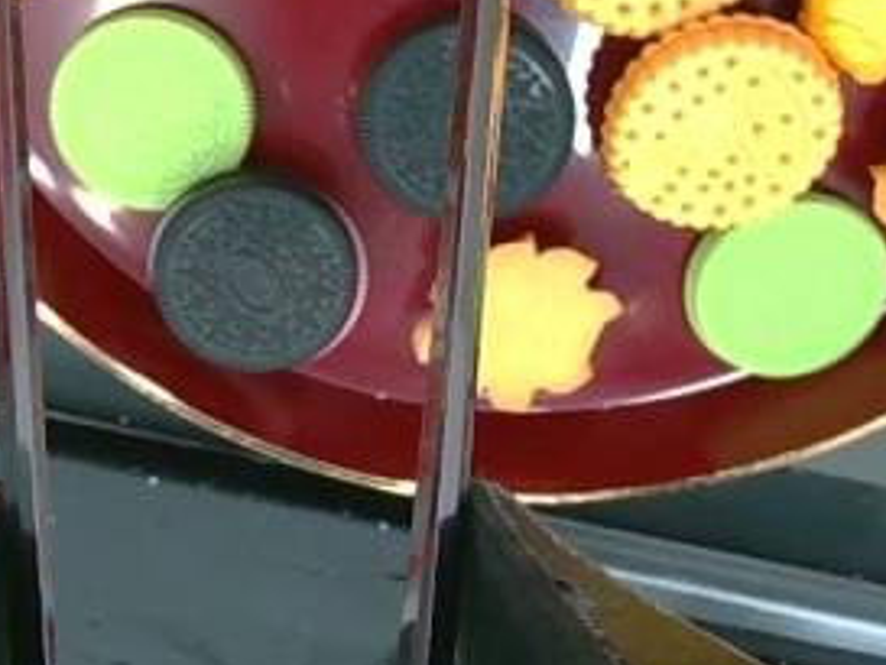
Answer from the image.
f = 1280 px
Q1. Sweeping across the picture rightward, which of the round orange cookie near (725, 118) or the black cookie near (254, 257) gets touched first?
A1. The black cookie

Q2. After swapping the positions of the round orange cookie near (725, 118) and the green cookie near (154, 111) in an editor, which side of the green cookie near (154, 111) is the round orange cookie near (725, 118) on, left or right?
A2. Left

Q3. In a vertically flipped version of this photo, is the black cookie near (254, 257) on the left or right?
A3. Left

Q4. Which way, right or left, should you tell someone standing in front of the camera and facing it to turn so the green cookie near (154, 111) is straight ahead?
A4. Right

